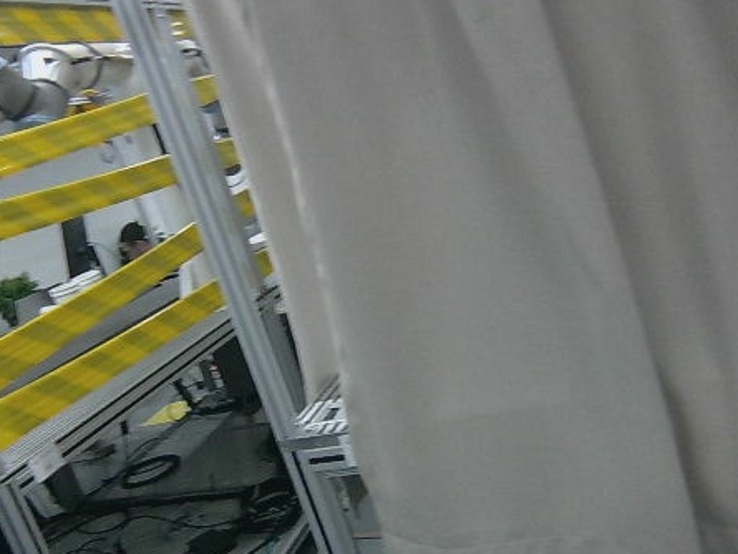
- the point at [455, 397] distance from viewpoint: 103.9cm
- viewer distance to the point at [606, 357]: 89.2cm
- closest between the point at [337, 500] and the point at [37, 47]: the point at [337, 500]
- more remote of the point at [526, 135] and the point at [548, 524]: the point at [548, 524]
